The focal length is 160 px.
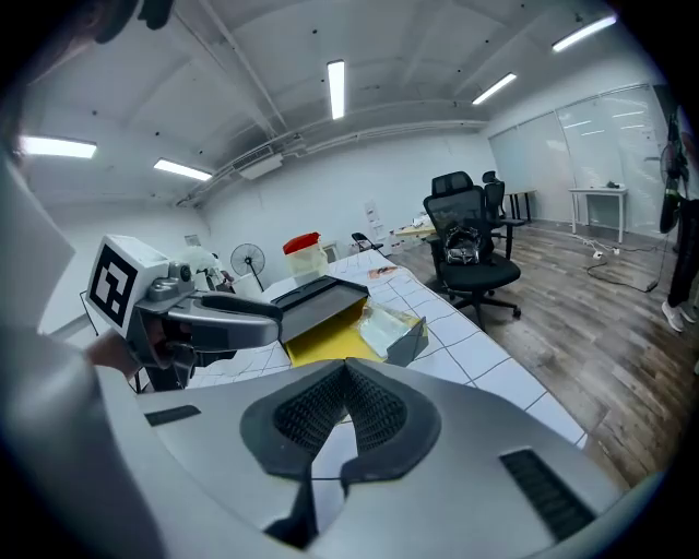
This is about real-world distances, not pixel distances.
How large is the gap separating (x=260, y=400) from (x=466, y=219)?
5.163 ft

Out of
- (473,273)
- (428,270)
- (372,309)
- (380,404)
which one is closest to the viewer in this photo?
(380,404)

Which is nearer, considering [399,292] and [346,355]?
[346,355]

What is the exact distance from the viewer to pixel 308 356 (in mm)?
302

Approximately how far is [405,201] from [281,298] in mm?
3922

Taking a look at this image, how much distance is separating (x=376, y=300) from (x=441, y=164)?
4.71m

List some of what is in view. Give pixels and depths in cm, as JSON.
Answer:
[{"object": "package", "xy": [388, 324], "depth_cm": 28.1}]

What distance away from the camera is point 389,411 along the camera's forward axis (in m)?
0.06

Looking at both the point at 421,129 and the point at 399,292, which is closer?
the point at 399,292

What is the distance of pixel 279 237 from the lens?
3.66 metres

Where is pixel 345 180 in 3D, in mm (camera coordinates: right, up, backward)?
(-69, 2167, -3440)

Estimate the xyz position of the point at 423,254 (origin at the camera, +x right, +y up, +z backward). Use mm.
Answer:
(1505, 428, -3154)

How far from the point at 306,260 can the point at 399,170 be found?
390.3 cm

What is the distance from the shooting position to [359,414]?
3.12 inches

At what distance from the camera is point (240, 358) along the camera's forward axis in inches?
12.43

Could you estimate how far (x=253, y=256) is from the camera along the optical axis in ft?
11.59

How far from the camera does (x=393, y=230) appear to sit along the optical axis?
12.245 feet

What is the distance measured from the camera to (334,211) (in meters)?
3.59
